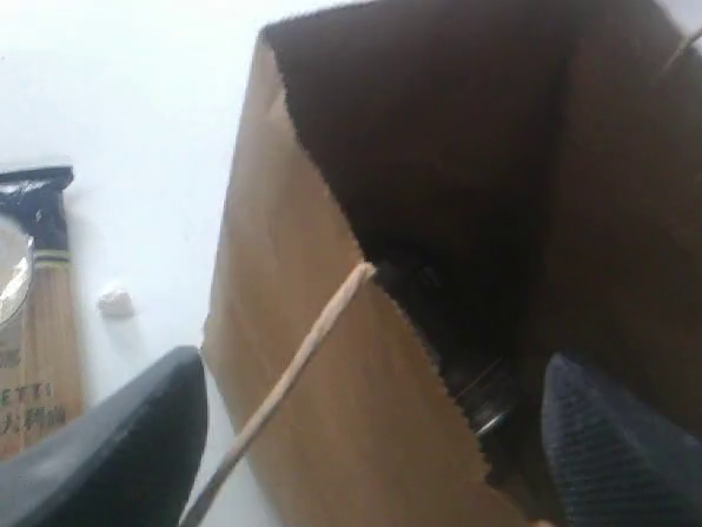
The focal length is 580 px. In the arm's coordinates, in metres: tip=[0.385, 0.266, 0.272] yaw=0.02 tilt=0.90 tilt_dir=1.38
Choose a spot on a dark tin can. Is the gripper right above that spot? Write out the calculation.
Dark tin can: pixel (489, 399)
Going straight down, the gripper lands at: (248, 511)
Offset right in the picture ~ 0.015 m
Offset up in the picture ~ -0.005 m (as if seen from straight overhead; perspective puts the point's pixel above the landing spot)
Picture right, in the arm's axes = (cos(yaw), sin(yaw)) = (cos(0.02), sin(0.02)) = (1.000, 0.020)
Picture up, in the arm's axes = (-sin(yaw), cos(yaw)) = (-0.020, 1.000)
Move = offset right * picture right + offset up * picture up = 0.015 * (1.000, 0.020) + (-0.005) * (-0.020, 1.000) = (0.015, -0.005) m
New position = tip + move = (0.385, 0.266) + (0.015, -0.005) = (0.400, 0.261) m
Distance to move = sqrt(0.015**2 + (-0.005)**2) = 0.016 m
Lined up (within 0.02 m)? 0.016 < 0.02, so yes
